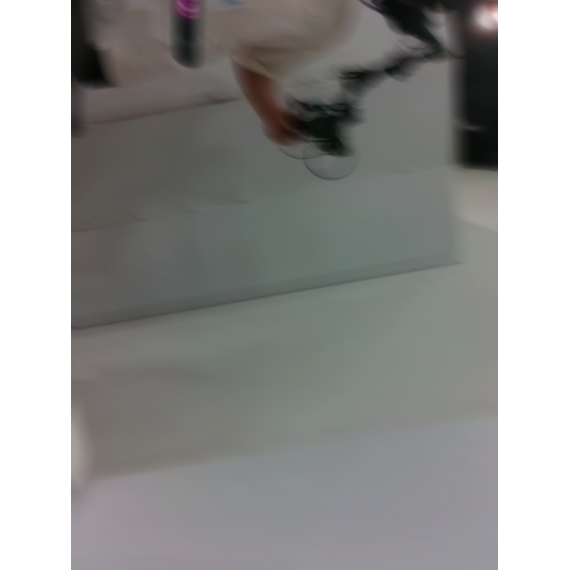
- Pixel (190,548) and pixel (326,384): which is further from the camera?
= pixel (326,384)
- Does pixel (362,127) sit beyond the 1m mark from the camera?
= yes
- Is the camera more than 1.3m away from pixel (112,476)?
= no
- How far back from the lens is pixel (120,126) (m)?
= 1.895
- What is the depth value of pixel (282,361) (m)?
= 1.157
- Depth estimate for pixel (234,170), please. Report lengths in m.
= 1.867
